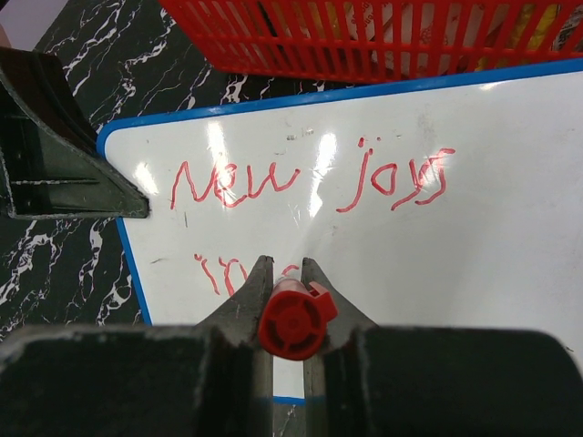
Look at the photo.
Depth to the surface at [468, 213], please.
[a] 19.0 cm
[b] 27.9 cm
[a]
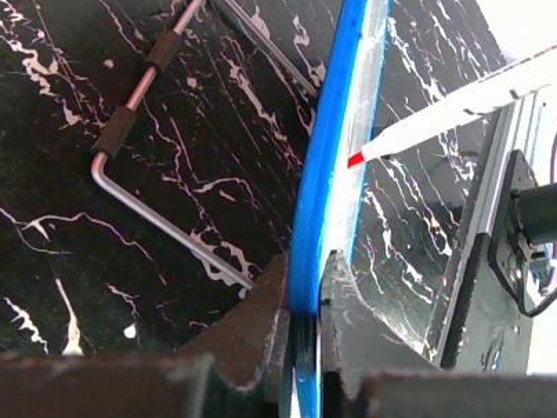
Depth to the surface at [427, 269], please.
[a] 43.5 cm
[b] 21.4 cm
[a]
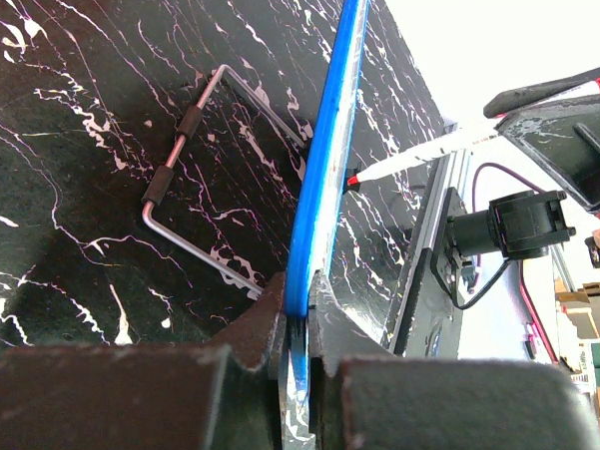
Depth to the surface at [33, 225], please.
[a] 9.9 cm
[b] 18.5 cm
[b]
